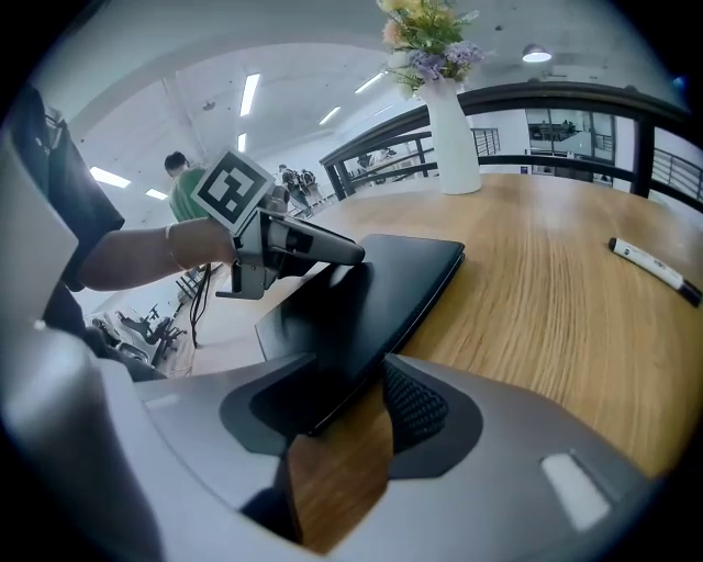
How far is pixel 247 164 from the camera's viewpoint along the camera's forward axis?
0.12m

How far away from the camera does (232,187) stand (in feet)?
0.39

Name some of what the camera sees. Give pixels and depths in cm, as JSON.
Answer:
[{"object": "notebook", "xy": [385, 285], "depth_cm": 13.6}]

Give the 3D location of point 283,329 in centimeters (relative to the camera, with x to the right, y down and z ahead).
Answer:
(-6.2, 5.0, 14.0)

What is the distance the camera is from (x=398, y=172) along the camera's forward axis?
0.73m

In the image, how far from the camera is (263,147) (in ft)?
11.91

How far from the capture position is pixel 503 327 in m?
0.09

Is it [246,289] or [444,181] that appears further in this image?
[444,181]

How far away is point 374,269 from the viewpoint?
5.95 inches

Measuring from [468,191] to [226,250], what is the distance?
1.415ft

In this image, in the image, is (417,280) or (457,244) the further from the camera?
(457,244)

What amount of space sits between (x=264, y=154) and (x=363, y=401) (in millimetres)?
5599

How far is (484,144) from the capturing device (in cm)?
255.9

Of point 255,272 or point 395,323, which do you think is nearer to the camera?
point 395,323

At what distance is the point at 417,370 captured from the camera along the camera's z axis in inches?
2.75

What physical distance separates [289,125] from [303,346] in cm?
589.5

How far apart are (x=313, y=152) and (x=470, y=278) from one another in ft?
18.76

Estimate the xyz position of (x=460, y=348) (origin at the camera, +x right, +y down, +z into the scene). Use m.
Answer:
(0.075, 0.051, 0.097)
